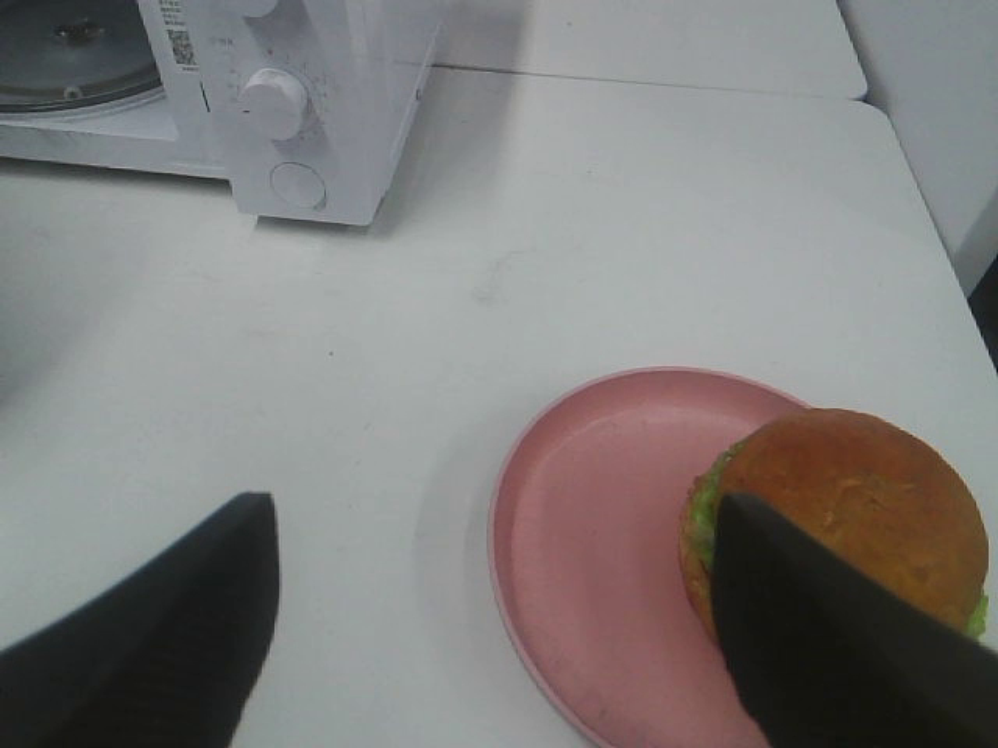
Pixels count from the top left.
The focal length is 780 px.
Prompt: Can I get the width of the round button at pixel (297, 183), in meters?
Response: 0.034 m

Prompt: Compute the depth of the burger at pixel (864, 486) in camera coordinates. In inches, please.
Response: 11.6 in

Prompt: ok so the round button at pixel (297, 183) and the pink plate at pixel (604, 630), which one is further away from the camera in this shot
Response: The round button

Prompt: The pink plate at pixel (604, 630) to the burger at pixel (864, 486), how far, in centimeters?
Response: 13.1 cm

